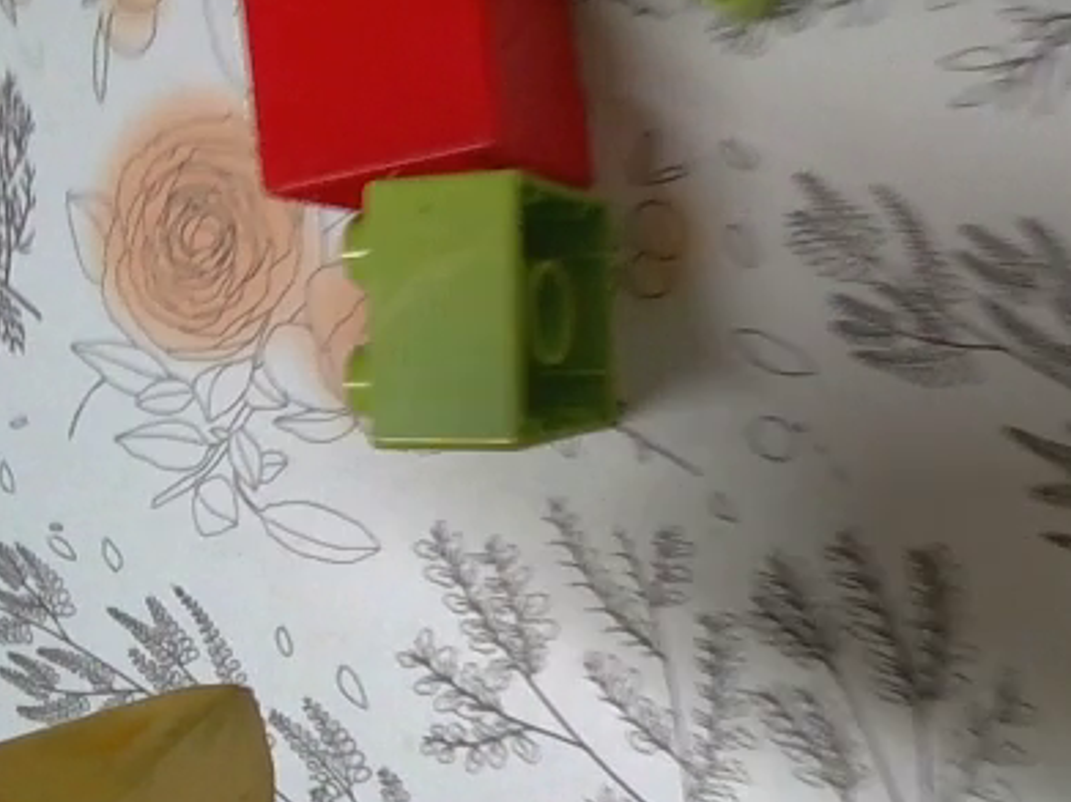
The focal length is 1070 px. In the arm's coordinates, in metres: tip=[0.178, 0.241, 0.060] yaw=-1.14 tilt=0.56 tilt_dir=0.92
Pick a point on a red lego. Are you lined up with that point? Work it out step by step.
Red lego: pixel (412, 9)
Where the gripper would land: (795, 607)
Error right in the picture: about -0.036 m
Error up in the picture: about 0.074 m
Picture right, in the arm's axes = (cos(yaw), sin(yaw)) = (cos(-1.14), sin(-1.14)) = (0.418, -0.909)
Picture up, in the arm's axes = (-sin(yaw), cos(yaw)) = (0.909, 0.418)
Move = error right * picture right + error up * picture up = -0.036 * (0.418, -0.909) + 0.074 * (0.909, 0.418) = (0.052, 0.064) m
Goal = tip + move = (0.178, 0.241) + (0.052, 0.064) = (0.230, 0.305) m
Length of the move = sqrt(0.052^2 + 0.064^2) = 0.082 m
Lined up (within 0.02 m)? 0.082 >= 0.02, so no
